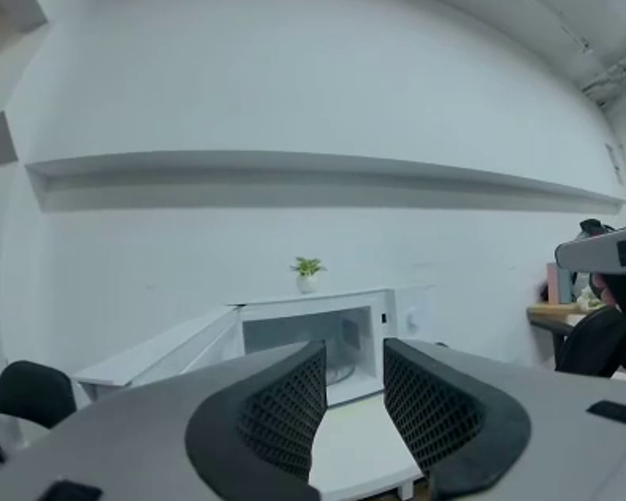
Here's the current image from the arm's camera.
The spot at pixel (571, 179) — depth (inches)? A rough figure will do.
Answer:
The depth is 43in.
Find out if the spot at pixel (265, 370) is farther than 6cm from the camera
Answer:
Yes
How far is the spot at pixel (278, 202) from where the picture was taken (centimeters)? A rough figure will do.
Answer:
The spot at pixel (278, 202) sits about 93cm away.
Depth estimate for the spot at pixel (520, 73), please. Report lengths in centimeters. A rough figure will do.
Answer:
Its depth is about 119cm.
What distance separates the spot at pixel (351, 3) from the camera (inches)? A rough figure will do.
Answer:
It's 38in away.
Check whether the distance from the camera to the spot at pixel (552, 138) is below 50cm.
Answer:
No
